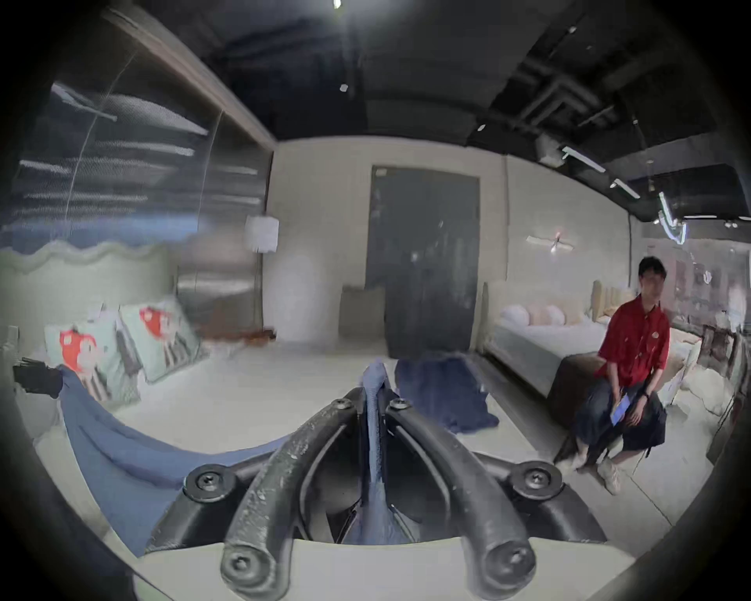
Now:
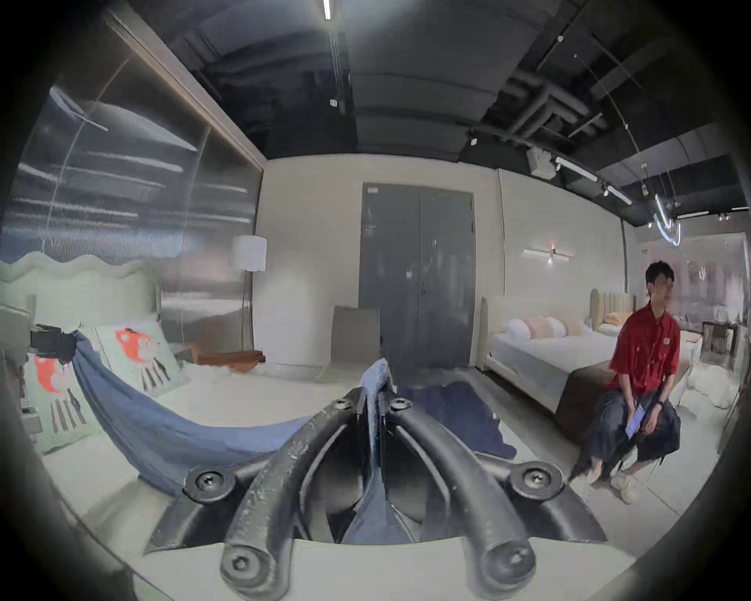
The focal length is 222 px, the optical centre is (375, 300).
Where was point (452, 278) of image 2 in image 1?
[456, 261]
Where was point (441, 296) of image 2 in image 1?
[445, 278]
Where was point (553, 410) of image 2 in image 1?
[545, 394]
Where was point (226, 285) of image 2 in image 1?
[239, 265]
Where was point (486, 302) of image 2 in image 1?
[488, 287]
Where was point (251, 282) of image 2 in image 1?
[262, 262]
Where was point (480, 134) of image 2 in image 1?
[488, 120]
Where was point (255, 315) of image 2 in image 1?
[266, 293]
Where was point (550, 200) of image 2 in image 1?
[557, 188]
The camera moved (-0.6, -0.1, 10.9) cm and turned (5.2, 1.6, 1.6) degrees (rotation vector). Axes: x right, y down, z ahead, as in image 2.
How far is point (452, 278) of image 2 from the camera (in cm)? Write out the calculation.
Same point in image 1: (456, 261)
Lens distortion: small
With the camera's turn undone = (456, 261) rotated by (-5.2, -1.6, -1.6) degrees = (447, 280)
Shift in x = 447 − 452 = -5 px, too small to triangulate
Depth ≈ 259.7 cm
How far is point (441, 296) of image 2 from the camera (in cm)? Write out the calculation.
Same point in image 1: (445, 278)
Lens distortion: small
With the camera's turn undone = (445, 278) rotated by (-5.2, -1.6, -1.6) degrees = (438, 296)
Shift in x = 438 − 441 = -3 px, too small to triangulate
Depth ≈ 260.8 cm
